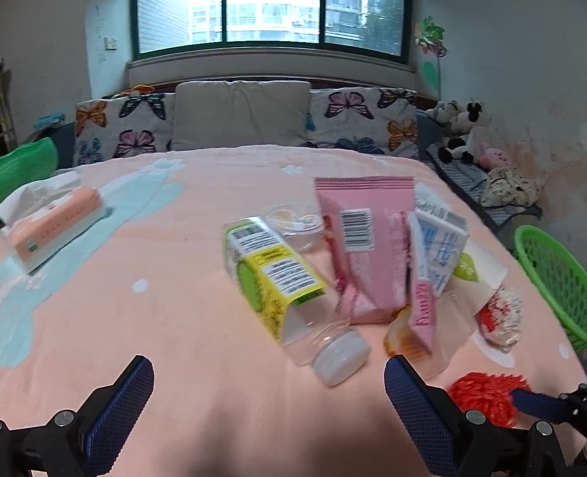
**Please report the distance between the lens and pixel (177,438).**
About 14.3 centimeters from the camera.

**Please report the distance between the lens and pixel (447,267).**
About 20.7 centimeters from the camera.

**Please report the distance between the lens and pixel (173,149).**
About 114.5 centimeters from the camera.

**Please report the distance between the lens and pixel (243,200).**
About 41.3 centimeters from the camera.

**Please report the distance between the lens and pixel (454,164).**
About 124.2 centimeters from the camera.

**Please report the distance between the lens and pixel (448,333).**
About 19.6 centimeters from the camera.

